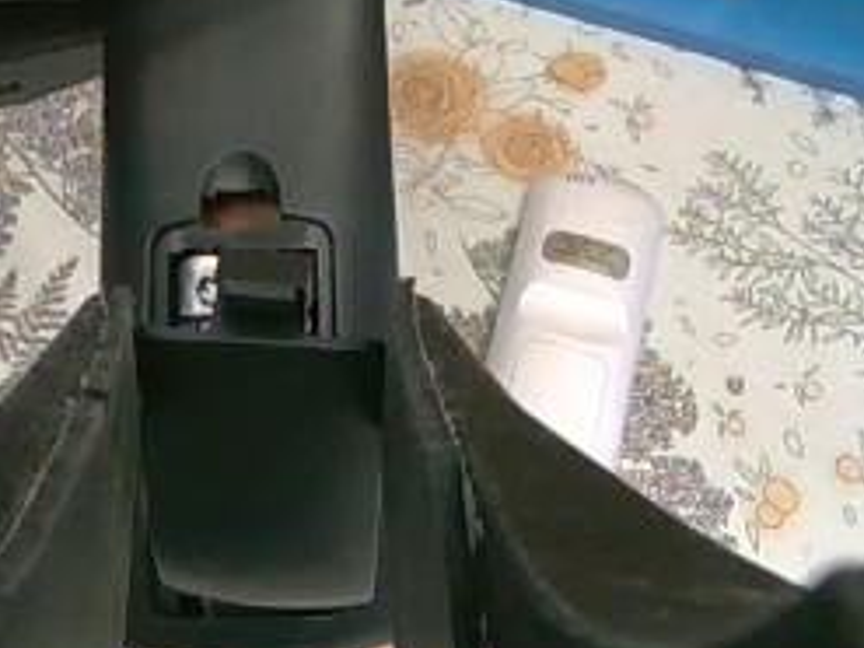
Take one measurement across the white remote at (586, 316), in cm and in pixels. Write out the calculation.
Real size: about 4.4 cm
Edges: (501, 298), (641, 329)
Size in pixels = sqrt((641 - 501)^2 + (329 - 298)^2) = 143 px
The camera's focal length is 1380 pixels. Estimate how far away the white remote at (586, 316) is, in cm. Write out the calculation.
Depth = focal length * real size / size in pixels = 1380 * 4.4 / 143 = 42.5 cm
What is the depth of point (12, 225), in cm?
47.4
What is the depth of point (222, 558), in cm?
16.1
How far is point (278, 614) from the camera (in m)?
0.184
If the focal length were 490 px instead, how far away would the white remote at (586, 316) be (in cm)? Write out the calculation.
Depth = focal length * real size / size in pixels = 490 * 4.4 / 143 = 15.1 cm
